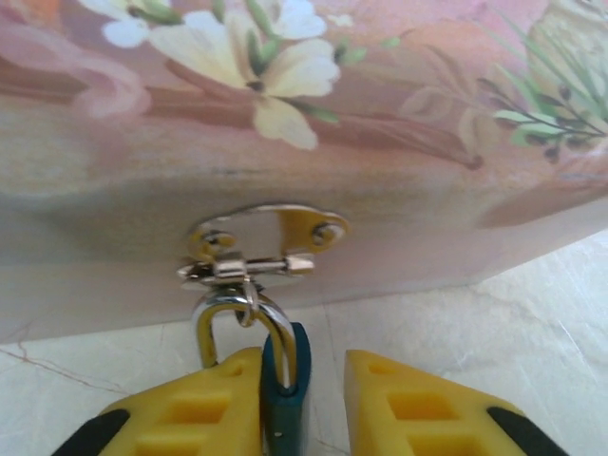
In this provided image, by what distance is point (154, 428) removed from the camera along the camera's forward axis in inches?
2.34

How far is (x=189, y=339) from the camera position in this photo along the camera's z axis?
0.114 m

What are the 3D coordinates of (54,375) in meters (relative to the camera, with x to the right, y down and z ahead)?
(-0.066, 0.040, 0.100)

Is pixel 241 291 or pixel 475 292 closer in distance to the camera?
pixel 241 291

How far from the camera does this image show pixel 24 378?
3.84 inches

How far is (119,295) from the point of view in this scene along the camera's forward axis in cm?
7.7

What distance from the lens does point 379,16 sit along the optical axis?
0.066 metres

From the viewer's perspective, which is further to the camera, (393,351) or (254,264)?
(393,351)

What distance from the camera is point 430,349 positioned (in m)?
0.137

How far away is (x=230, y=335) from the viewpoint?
11.8 centimetres

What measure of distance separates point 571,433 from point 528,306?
0.159ft

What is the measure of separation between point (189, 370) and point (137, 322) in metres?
0.021

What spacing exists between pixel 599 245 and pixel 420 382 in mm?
180

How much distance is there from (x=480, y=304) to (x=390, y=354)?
4.9cm

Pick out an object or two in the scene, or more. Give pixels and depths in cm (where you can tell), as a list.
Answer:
- pink tin [399, 180]
- silver hasp [256, 249]: 6.2 cm
- padlock [285, 389]: 7.6 cm

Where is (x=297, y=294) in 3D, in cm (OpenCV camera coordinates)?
(0.0, 1.9, 10.9)

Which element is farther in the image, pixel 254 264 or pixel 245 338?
pixel 245 338

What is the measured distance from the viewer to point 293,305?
0.121 m
